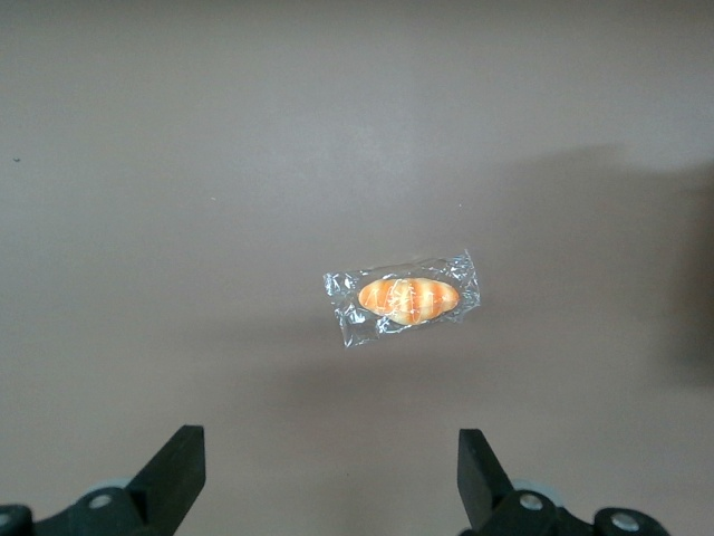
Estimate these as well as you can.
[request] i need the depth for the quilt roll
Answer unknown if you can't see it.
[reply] unknown
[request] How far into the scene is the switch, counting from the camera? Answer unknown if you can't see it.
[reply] unknown
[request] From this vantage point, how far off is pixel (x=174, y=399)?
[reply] 0.590 m.
